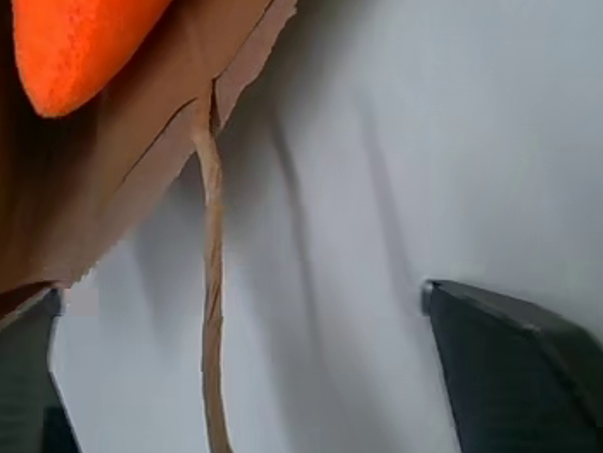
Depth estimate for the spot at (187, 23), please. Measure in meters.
0.13 meters
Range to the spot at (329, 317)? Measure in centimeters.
13 centimeters
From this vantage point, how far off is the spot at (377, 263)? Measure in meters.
0.12 meters
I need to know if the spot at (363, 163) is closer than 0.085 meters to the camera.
Nope
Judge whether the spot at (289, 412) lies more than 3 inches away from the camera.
Yep
